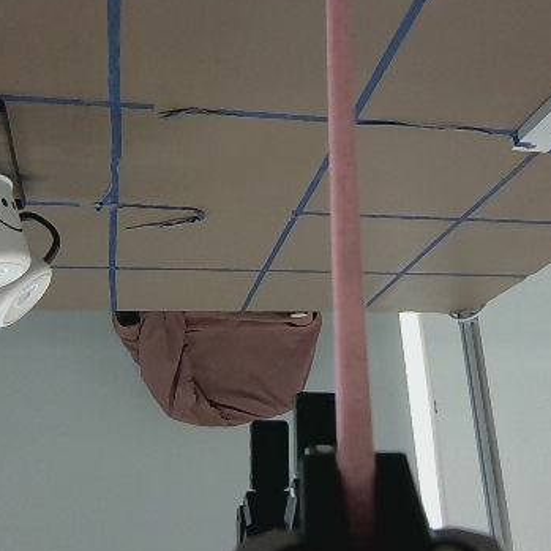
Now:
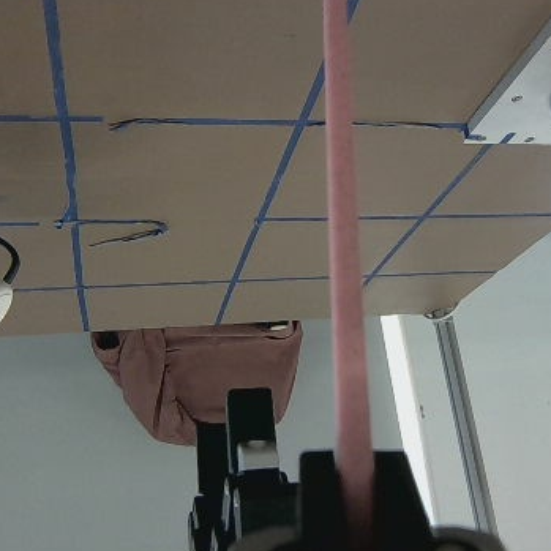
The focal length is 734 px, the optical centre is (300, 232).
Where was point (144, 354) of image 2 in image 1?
[164, 333]
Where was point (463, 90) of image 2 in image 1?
[517, 98]
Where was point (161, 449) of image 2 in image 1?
[175, 427]
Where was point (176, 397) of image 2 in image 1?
[192, 377]
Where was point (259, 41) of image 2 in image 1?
[319, 39]
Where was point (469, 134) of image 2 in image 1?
[519, 142]
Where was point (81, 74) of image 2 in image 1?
[137, 62]
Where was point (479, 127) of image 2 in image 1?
[529, 135]
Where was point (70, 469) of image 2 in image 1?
[84, 442]
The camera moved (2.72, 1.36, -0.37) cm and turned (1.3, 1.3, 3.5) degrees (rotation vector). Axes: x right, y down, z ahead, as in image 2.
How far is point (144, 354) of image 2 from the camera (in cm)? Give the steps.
Match in image 1: (164, 333)
Lens distortion: small
Without the rotation = (164, 333) rotated by (-1.3, -1.3, -3.5) degrees = (153, 359)
Shift in x = 153 - 144 = 9 px, too small to triangulate
Estimated depth ≈ 222.1 cm
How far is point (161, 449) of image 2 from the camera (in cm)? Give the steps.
Match in image 1: (175, 427)
Lens distortion: small
Without the rotation = (175, 427) rotated by (-1.3, -1.3, -3.5) degrees = (170, 454)
Shift in x = 170 - 161 = 9 px, too small to triangulate
Estimated depth ≈ 229.5 cm
